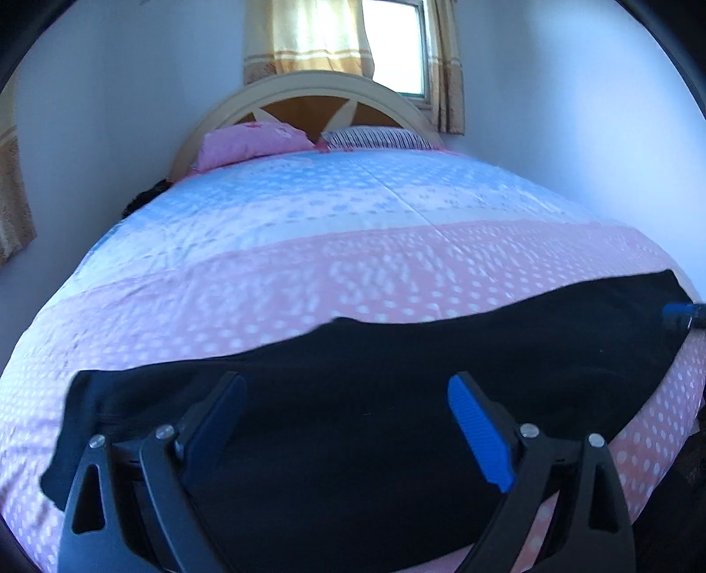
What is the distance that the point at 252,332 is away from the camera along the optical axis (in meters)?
0.219

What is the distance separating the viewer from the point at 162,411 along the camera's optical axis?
0.129m

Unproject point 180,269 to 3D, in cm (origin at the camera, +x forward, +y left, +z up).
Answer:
(31.7, 22.1, 4.3)

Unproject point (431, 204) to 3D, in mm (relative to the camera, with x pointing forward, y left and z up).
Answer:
(461, -161, 178)

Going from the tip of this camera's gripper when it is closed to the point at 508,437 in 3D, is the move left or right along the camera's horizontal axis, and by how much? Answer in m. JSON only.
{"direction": "right", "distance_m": 0.048}

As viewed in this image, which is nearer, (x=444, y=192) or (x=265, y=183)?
(x=444, y=192)

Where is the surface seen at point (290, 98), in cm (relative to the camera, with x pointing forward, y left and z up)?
(131.1, 33.5, 125.7)

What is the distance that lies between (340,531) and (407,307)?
18.6 cm

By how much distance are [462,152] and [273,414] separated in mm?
2198

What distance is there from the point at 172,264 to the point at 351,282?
0.261 metres

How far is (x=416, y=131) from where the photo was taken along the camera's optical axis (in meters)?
1.559

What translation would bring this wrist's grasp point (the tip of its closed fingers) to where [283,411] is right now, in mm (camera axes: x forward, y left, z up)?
(5, 33, -25)

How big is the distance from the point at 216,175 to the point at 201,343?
1.003 m

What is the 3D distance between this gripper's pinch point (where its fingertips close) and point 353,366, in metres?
0.029

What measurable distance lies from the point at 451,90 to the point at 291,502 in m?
2.198

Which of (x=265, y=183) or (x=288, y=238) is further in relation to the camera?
(x=265, y=183)

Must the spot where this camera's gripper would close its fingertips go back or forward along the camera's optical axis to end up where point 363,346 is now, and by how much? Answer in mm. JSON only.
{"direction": "forward", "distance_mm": 43}

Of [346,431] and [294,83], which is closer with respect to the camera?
[346,431]

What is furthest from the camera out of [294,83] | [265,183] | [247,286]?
[294,83]

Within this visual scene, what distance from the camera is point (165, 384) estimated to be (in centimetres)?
14.2

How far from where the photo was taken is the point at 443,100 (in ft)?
4.706

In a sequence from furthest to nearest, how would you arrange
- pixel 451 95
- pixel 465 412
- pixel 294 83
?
pixel 451 95, pixel 294 83, pixel 465 412

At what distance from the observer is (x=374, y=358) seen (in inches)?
6.46

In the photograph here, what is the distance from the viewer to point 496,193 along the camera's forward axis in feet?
1.847

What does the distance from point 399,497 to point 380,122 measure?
191.1 cm

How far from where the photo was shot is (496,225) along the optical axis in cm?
38.4

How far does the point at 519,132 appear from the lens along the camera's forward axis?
1.459 metres
